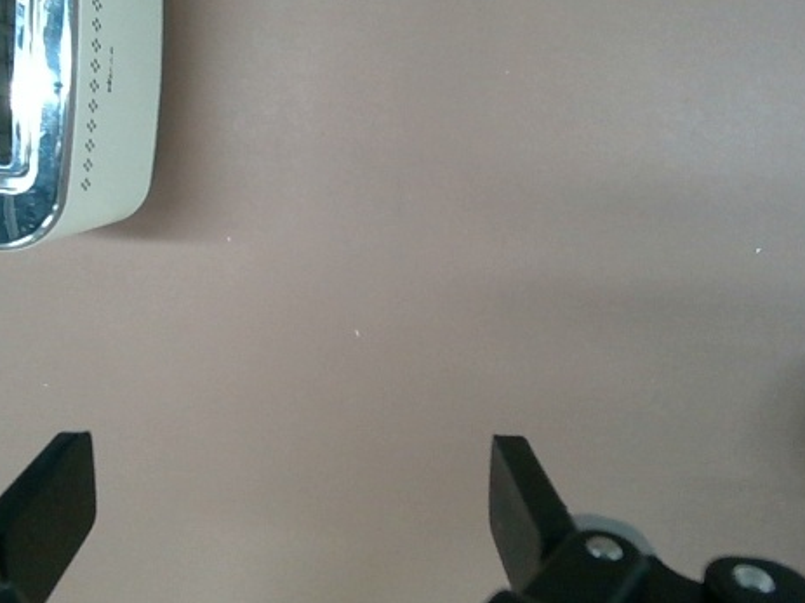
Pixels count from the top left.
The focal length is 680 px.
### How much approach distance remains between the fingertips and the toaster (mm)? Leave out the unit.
301

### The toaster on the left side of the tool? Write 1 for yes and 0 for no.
1

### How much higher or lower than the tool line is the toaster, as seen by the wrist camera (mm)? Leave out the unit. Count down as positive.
-184

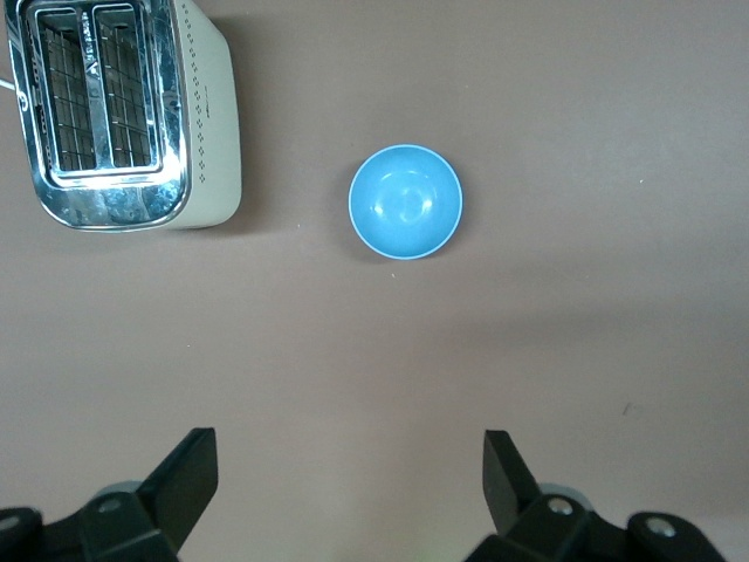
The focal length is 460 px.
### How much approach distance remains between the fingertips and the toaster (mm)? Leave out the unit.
294

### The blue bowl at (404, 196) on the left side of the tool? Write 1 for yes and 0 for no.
0

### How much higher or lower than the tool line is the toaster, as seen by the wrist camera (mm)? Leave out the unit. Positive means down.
-224

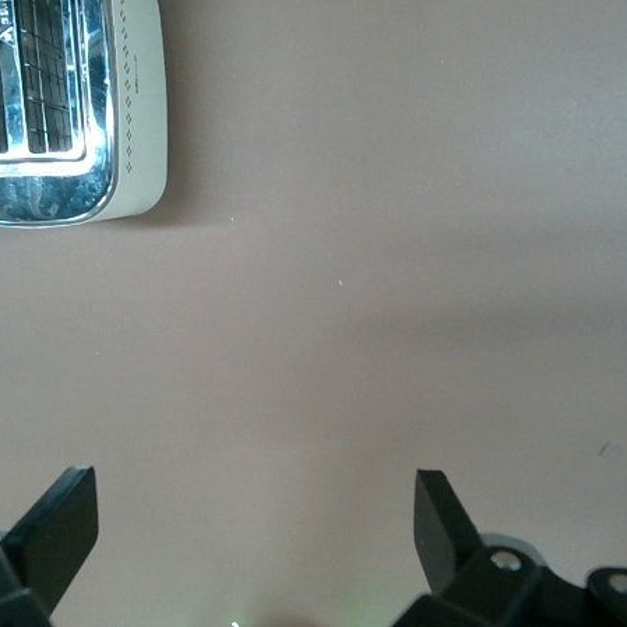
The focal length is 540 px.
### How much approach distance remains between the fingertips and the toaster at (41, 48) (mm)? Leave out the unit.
293

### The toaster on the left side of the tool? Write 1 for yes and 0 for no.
1

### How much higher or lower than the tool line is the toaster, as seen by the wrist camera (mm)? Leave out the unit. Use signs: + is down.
-240

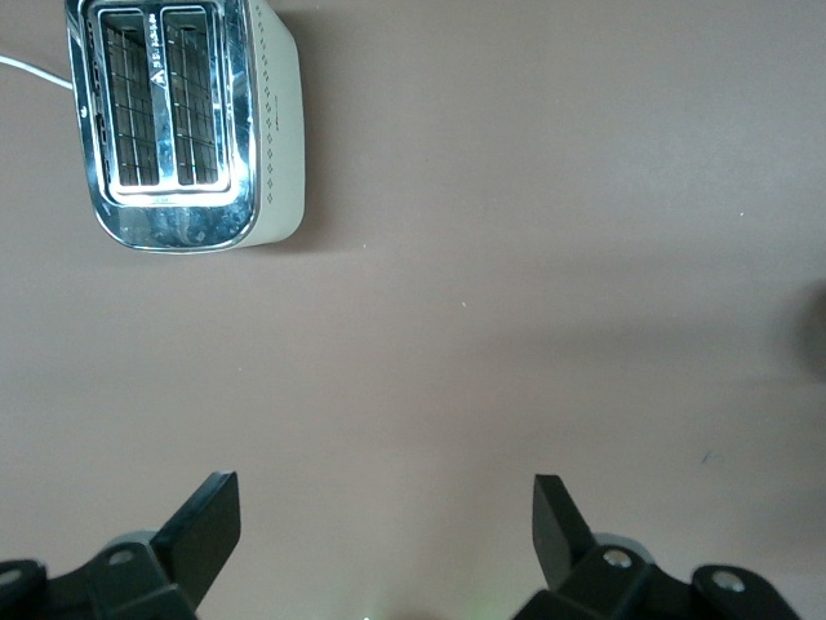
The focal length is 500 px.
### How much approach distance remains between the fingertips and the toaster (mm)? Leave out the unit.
296

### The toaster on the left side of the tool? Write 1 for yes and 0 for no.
1

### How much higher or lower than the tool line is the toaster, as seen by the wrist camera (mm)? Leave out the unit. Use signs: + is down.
-239

